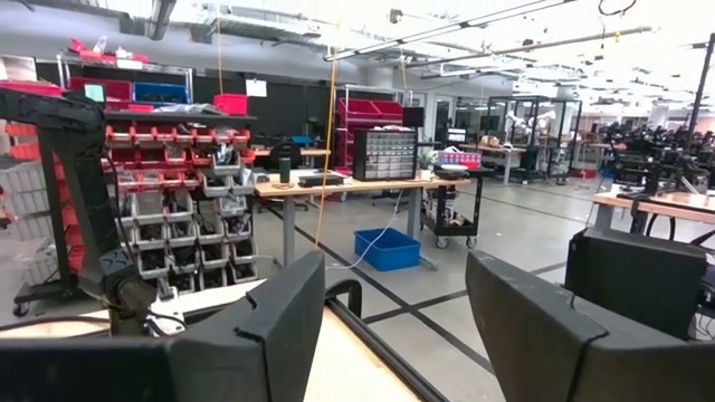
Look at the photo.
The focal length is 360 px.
[request] Need the closer of the spot at column 18, row 140 and the spot at column 416, row 27 to the camera. Return JSON.
[reply] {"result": "spot at column 18, row 140"}
[request] closer one? the spot at column 244, row 237 / the spot at column 648, row 112
Return JSON.
[reply] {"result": "spot at column 244, row 237"}
[request] What's the camera's distance to the spot at column 18, row 309, in feet? Return JSON.
[reply] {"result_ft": 7.1}
[request] Measure the straight-line distance from the spot at column 18, row 140 to the spot at column 10, row 297. Use feet. Return JSON.
[reply] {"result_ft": 3.2}
[request] Measure how much further back the spot at column 428, row 48 is relative to the spot at column 10, row 297. Use feet. Return JSON.
[reply] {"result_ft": 11.2}
